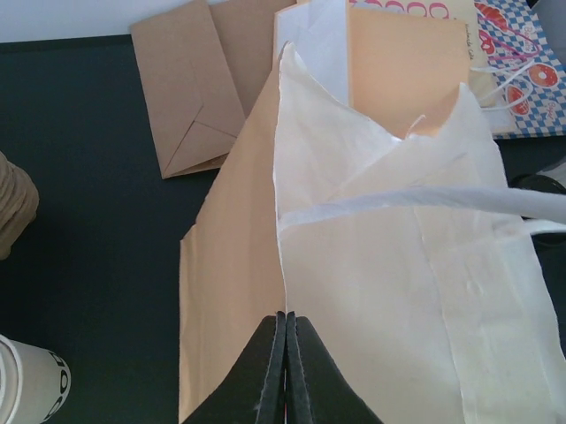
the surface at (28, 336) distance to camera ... 33 cm
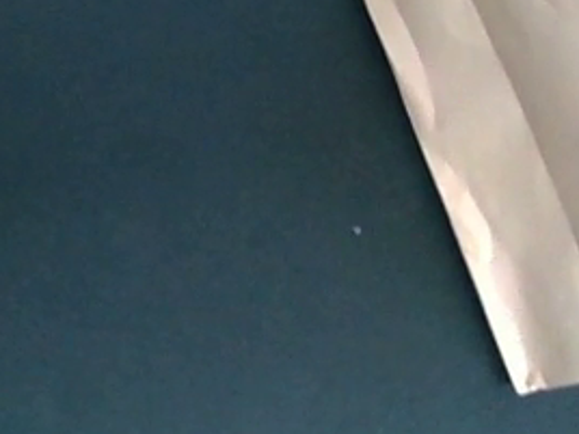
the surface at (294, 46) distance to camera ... 40 cm
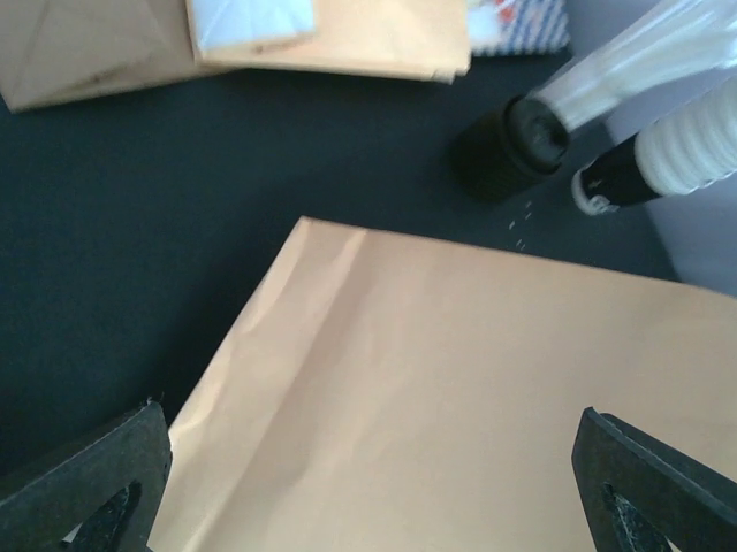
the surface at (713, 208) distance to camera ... 58 cm
